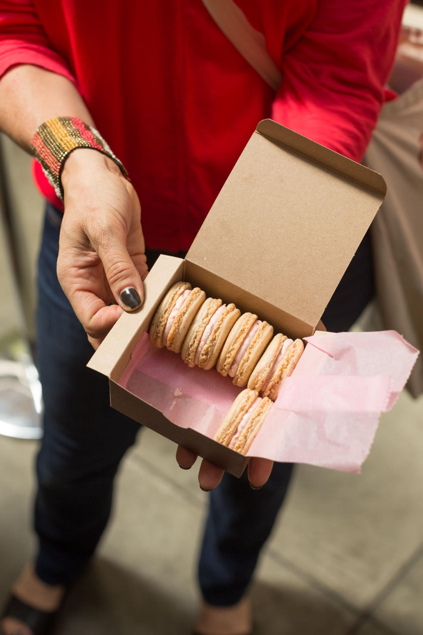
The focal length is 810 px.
<question>Depth estimate for the pink tissue paper, please. Report lengths in m.</question>
<answer>Around 0.486 metres</answer>
<question>how far is the macaron at (245, 348) from the beaded bracelet at (65, 143) in real life
Report lengths in m.</question>
<answer>Around 0.177 metres</answer>
<question>I want to know how far the cardboard box at (258, 256) is from the pastel macaron shell at (198, 329). Report lengths in m.</question>
<answer>Around 0.061 metres</answer>
